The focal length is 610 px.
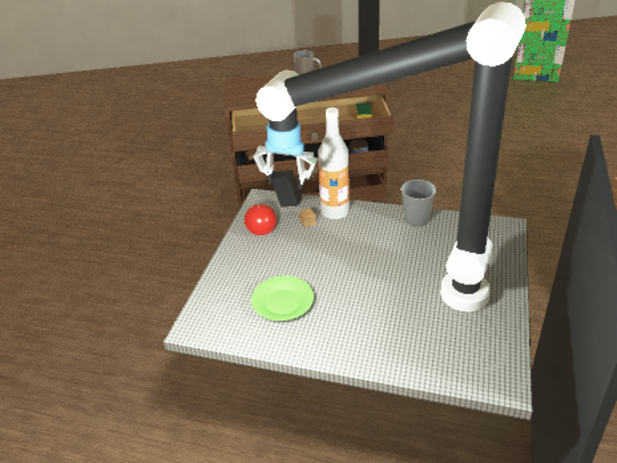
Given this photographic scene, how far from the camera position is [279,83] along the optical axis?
123.6 centimetres

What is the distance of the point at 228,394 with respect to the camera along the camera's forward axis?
1961 millimetres

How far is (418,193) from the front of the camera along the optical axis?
5.240 ft

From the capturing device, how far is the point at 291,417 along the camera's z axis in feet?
6.192

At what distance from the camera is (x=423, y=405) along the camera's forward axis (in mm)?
1901

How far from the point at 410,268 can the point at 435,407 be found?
2.069ft

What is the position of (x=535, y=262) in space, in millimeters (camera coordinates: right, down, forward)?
(857, 117, 2366)

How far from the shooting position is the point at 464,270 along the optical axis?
1288 millimetres

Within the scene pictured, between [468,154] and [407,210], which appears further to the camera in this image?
[407,210]

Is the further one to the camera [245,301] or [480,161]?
[245,301]

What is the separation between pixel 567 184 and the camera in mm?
2750

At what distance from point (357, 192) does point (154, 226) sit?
89.1cm

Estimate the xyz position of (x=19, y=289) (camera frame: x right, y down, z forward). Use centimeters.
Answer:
(-113.5, 22.7, 238.7)

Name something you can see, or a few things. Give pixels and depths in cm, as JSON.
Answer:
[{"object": "cup", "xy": [418, 208], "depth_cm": 153.6}, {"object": "plate", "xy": [282, 298], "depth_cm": 140.1}, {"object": "box", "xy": [286, 188], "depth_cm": 140.5}, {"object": "bottle", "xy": [333, 169], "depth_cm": 153.0}]

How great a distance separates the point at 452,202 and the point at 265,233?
1.349 meters

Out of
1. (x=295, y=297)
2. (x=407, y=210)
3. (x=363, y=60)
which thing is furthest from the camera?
(x=407, y=210)

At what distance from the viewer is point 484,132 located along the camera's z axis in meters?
1.095

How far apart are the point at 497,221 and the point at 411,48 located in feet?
2.186
